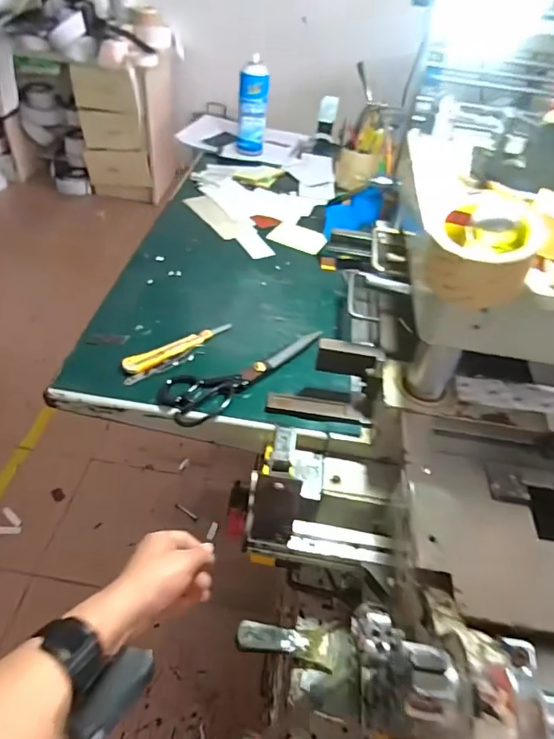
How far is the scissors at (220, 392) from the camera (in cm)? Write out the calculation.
Edge pixels: (159, 390), (319, 338)
Real size across the line of sight: about 22.8 cm
Apparent size = sqrt((319 - 159)^2 + (390 - 338)^2) = 168 px
Focal length: about 480 px
Depth = focal length * real size / apparent size = 480 * 22.8 / 168 = 65.1 cm
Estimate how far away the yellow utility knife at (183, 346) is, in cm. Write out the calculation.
Edge pixels: (121, 366), (230, 327)
Real size across the line of sight: about 16.0 cm
Apparent size = sqrt((230 - 121)^2 + (366 - 327)^2) = 116 px
Depth = focal length * real size / apparent size = 480 * 16.0 / 116 = 66.2 cm
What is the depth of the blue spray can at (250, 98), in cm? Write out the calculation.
Edge pixels: (256, 52), (250, 156)
Real size across the line of sight: about 23.3 cm
Apparent size = sqrt((256 - 250)^2 + (156 - 52)^2) = 104 px
Depth = focal length * real size / apparent size = 480 * 23.3 / 104 = 107.5 cm
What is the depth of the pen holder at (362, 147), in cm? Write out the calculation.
Edge pixels: (369, 102), (360, 189)
Real size across the line of sight: about 18.8 cm
Apparent size = sqrt((369 - 360)^2 + (189 - 102)^2) = 87 px
Depth = focal length * real size / apparent size = 480 * 18.8 / 87 = 103.7 cm
